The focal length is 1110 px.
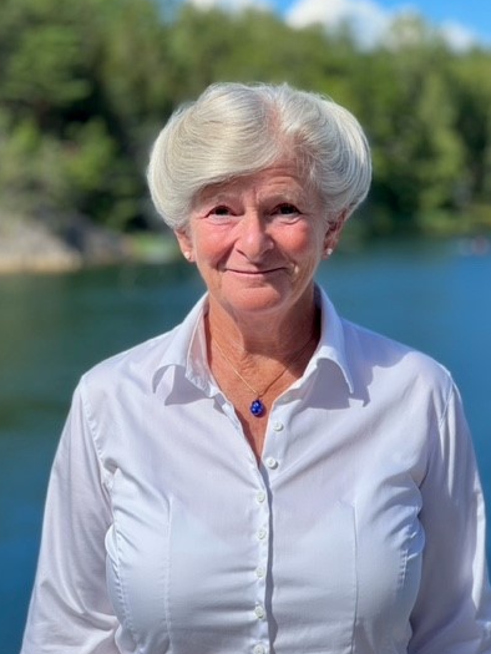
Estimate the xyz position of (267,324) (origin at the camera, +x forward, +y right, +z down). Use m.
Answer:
(1.47, 0.03, 0.00)

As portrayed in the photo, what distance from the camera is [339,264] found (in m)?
27.4

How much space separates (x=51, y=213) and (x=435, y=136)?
2537cm

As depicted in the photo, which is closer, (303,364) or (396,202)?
(303,364)

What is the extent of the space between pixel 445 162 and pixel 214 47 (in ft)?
39.6

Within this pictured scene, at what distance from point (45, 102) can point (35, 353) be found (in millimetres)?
25075

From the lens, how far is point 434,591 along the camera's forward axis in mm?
1472

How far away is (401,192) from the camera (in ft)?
165

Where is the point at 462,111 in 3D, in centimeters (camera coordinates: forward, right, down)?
(5564, 1091, -1081)

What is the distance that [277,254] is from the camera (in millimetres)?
1411

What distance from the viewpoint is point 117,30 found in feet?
138

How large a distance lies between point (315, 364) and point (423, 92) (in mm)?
54275

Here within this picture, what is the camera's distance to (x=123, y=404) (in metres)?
1.45

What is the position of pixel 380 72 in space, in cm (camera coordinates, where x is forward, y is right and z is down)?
(5161, 629, -1182)

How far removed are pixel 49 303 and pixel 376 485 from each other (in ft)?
62.7

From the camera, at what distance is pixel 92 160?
3513cm

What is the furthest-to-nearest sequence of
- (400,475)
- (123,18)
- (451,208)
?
(451,208) > (123,18) > (400,475)

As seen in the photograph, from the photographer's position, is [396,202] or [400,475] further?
[396,202]

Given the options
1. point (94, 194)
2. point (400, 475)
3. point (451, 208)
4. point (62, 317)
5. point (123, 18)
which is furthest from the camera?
point (451, 208)

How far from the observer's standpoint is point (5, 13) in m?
36.4

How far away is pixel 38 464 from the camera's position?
746 centimetres

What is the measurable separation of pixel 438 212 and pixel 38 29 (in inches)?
844

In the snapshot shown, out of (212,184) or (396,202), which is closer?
(212,184)
